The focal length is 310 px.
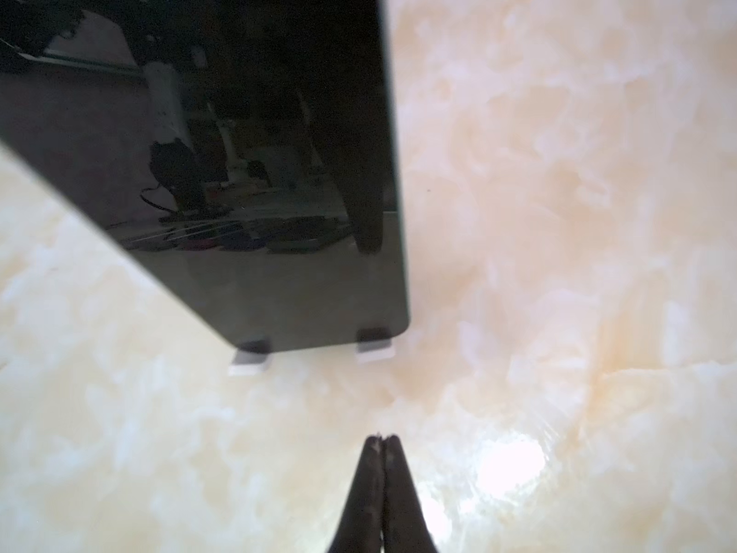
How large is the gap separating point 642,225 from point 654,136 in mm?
37

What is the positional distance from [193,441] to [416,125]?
172 millimetres

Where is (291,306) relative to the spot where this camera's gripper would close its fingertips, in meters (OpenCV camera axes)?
(-0.028, -0.042, 0.009)

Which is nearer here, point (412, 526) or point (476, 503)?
point (412, 526)

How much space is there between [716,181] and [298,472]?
0.713ft

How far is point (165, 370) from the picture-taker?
150 millimetres

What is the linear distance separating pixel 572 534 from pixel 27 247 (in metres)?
0.28

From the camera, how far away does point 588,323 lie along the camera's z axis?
13.0 centimetres

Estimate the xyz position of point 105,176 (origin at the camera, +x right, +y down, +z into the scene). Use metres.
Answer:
(-0.051, -0.018, 0.062)

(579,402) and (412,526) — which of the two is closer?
(412,526)

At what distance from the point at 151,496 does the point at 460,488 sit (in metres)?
0.14

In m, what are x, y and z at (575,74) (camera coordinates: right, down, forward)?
(0.093, -0.084, 0.135)

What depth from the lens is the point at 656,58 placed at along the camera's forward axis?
131 mm

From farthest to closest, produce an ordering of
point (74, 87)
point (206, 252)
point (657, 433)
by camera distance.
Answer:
point (657, 433), point (206, 252), point (74, 87)

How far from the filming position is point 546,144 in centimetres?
13.5

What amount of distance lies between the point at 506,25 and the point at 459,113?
4.4 centimetres

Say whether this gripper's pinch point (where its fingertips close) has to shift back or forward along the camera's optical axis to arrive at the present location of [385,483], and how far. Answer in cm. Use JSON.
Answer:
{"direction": "back", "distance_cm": 2.1}

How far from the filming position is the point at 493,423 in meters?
0.13

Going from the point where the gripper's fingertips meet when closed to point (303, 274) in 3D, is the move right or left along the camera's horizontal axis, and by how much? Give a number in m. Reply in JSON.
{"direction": "left", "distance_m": 0.021}

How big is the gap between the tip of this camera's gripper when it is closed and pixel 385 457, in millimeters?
14

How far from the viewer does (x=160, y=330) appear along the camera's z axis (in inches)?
5.96

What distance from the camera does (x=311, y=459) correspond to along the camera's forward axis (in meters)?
0.14

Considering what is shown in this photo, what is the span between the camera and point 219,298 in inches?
3.80

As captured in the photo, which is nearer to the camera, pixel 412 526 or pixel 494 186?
pixel 412 526

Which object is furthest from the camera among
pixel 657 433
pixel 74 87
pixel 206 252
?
pixel 657 433

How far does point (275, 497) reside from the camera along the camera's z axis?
14.1 cm

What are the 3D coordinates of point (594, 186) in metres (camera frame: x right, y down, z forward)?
(0.099, -0.037, 0.132)
